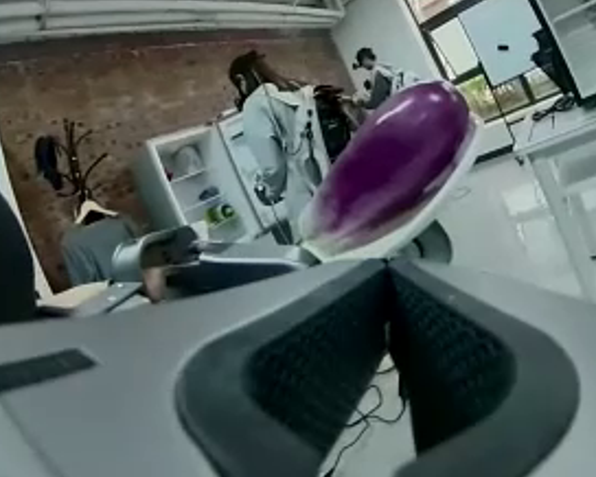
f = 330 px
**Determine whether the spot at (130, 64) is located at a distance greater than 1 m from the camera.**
Yep.

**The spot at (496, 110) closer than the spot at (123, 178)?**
Nope.

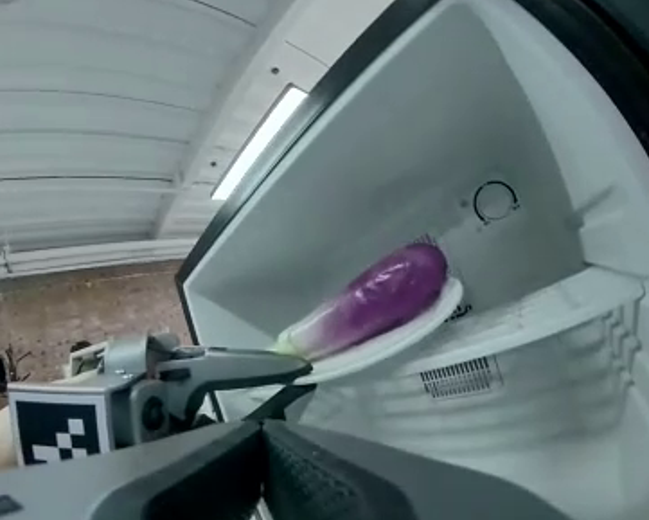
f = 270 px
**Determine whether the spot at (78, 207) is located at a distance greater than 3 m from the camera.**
Nope.

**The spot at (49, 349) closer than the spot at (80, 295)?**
Yep.

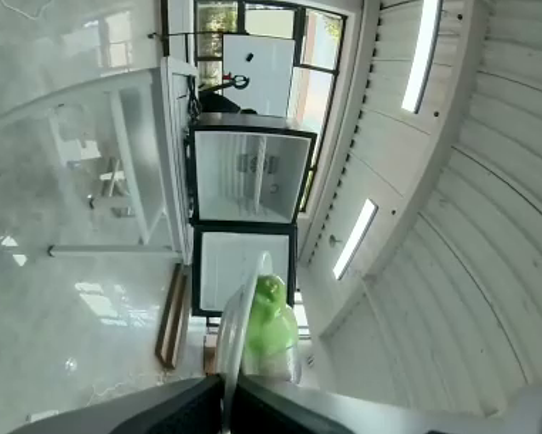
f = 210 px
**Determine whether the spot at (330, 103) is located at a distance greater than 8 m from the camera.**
Nope.

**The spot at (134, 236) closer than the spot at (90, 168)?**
Nope.

